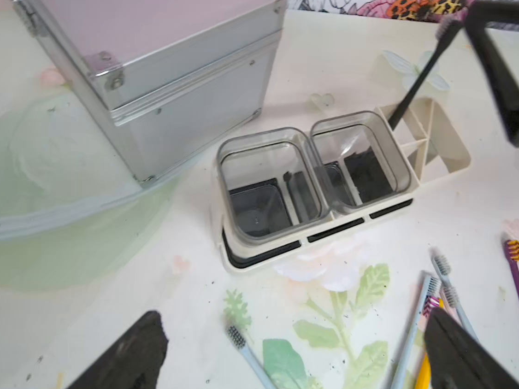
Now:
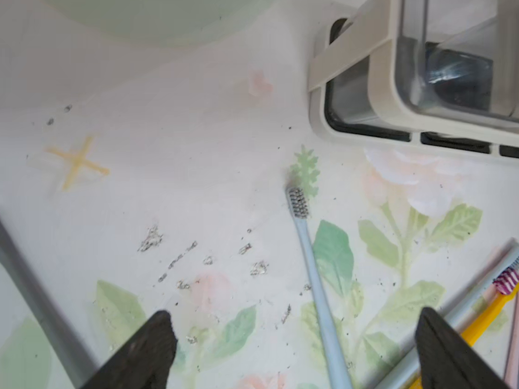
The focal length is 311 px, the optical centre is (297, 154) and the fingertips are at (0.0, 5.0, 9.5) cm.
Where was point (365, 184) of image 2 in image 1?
[286, 293]
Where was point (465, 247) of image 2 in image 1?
[387, 298]
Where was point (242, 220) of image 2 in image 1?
[199, 374]
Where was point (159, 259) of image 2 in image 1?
out of view
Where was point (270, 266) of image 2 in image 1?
out of view
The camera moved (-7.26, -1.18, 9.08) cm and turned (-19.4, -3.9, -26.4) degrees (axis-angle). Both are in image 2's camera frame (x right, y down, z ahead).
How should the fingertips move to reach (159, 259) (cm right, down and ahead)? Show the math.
Match in image 1: out of view, so can't triangulate
Depth ≈ 19.2 cm
Right of the camera ≈ -8.5 cm
Down from the camera ≈ 6.1 cm
From the fingertips = (right, down, depth) - fingertips = (-8.5, 6.1, 19.2) - (0.0, 5.0, 9.5) = (-8.5, 1.1, 9.7) cm
Between the fingers? no
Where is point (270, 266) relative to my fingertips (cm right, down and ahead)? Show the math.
Match in image 1: out of view, so can't triangulate
Depth ≈ 21.3 cm
Right of the camera ≈ -1.9 cm
Down from the camera ≈ 7.2 cm
From the fingertips = (right, down, depth) - fingertips = (-1.9, 7.2, 21.3) - (0.0, 5.0, 9.5) = (-1.9, 2.2, 11.8) cm
Between the fingers? no
